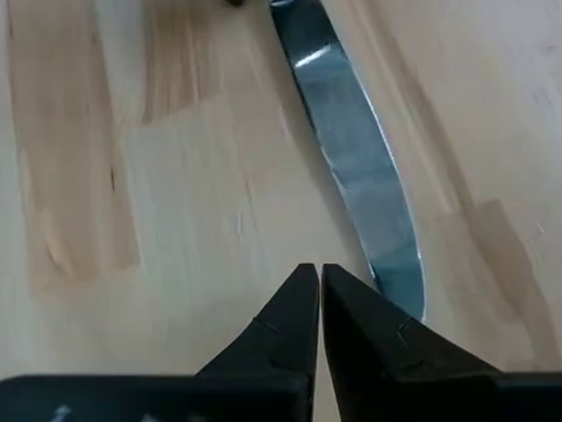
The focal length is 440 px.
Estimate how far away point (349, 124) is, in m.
0.134
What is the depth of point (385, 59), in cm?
13.9
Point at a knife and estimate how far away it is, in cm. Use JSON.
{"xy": [345, 123], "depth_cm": 13.4}
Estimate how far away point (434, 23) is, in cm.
13.8
